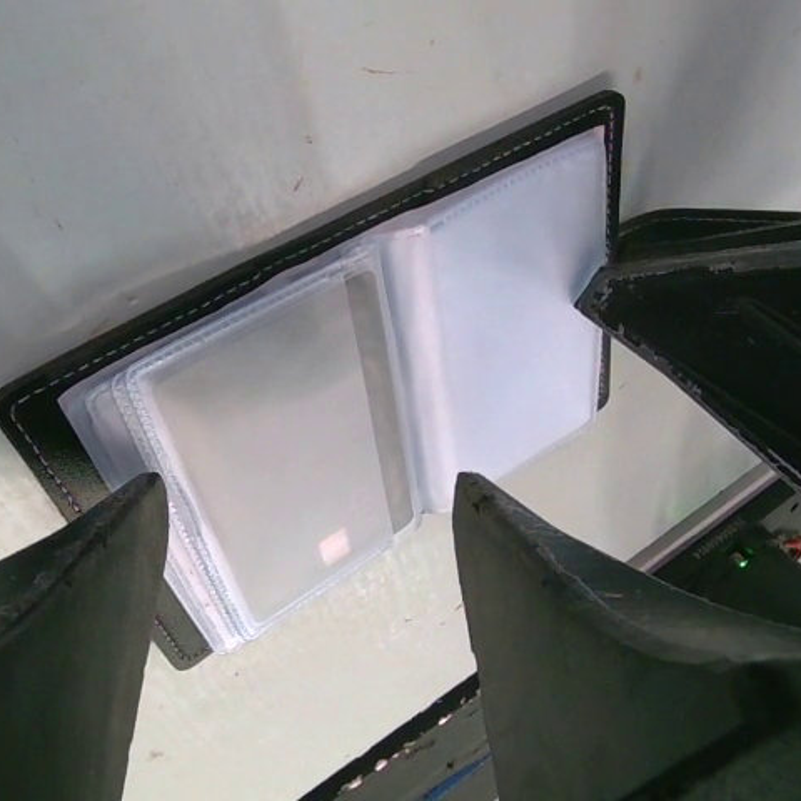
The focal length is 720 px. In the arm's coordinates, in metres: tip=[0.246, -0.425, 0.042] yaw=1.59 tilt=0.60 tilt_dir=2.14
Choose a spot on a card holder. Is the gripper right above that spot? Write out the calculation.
Card holder: at (382, 362)
Going straight down, the gripper lands at: (262, 437)
Error right in the image ~ 0.034 m
Error up in the image ~ 0.010 m
Image right, in the arm's axes = (cos(yaw), sin(yaw)) = (cos(1.59), sin(1.59)) = (-0.019, 1.000)
Image up, in the arm's axes = (-sin(yaw), cos(yaw)) = (-1.000, -0.019)
Move = error right * image right + error up * image up = 0.034 * (-0.019, 1.000) + 0.010 * (-1.000, -0.019) = (-0.011, 0.034) m
Goal = tip + move = (0.246, -0.425) + (-0.011, 0.034) = (0.235, -0.391) m
Length of the move = sqrt((-0.011)**2 + 0.034**2) = 0.036 m
Lined up (within 0.02 m)? 0.036 >= 0.02, so no
